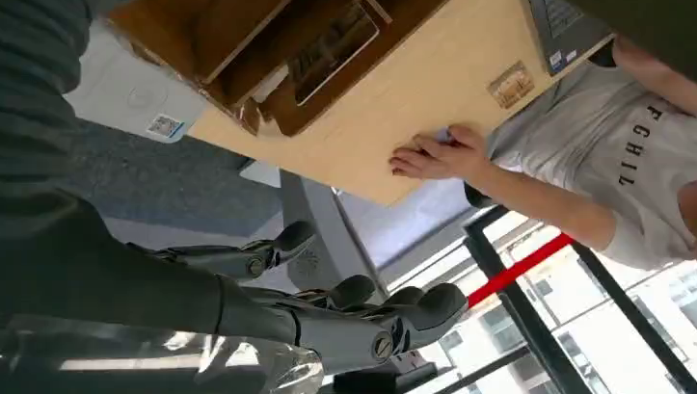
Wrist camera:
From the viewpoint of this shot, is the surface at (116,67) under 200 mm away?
no
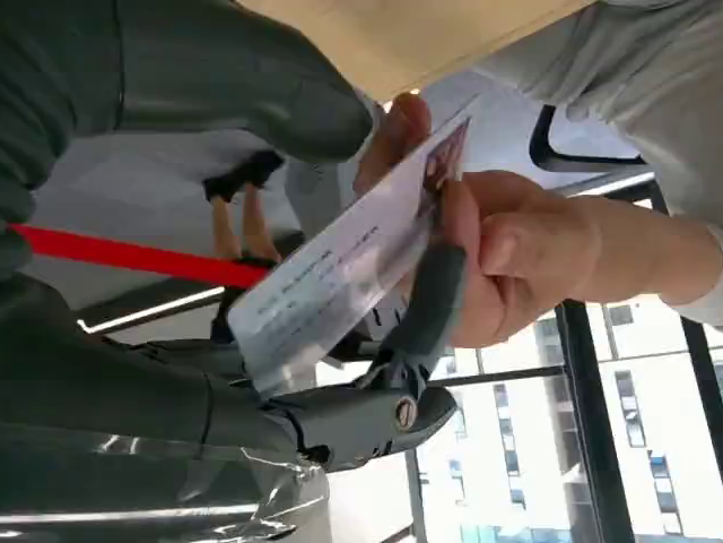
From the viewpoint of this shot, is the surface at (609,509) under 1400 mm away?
no
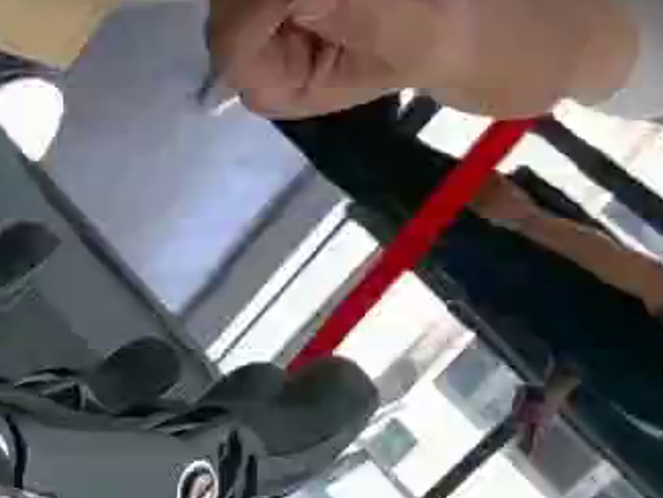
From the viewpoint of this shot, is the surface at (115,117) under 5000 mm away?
yes
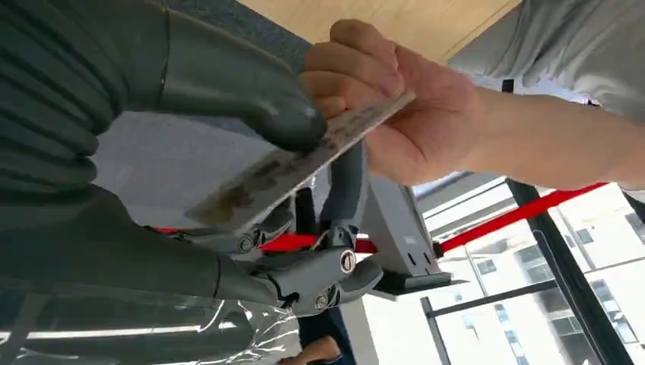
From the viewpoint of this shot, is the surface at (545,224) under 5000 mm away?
yes
